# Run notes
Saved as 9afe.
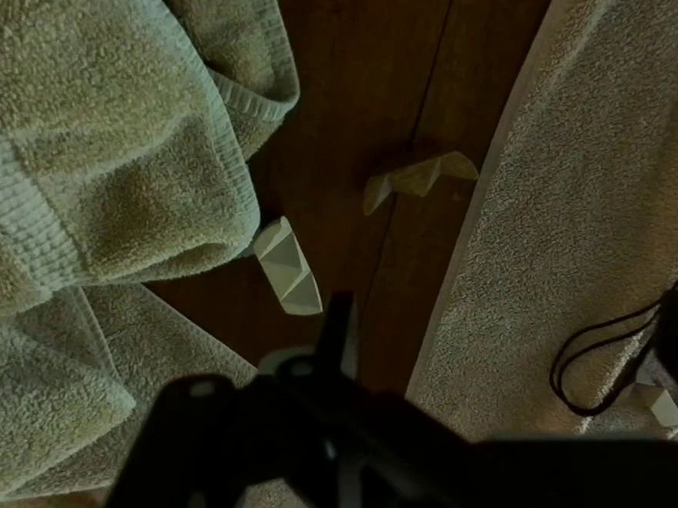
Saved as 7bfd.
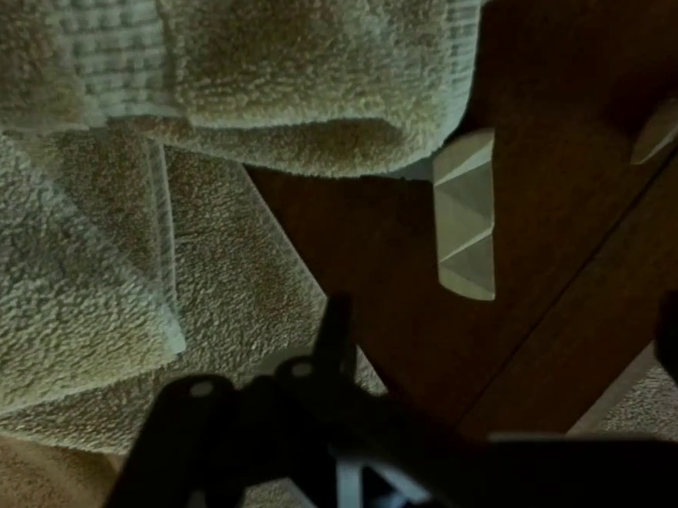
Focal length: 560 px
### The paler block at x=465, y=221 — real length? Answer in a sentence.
My estimate is 2.6 in.

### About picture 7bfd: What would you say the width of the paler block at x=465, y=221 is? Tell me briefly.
About 0.9 in across.

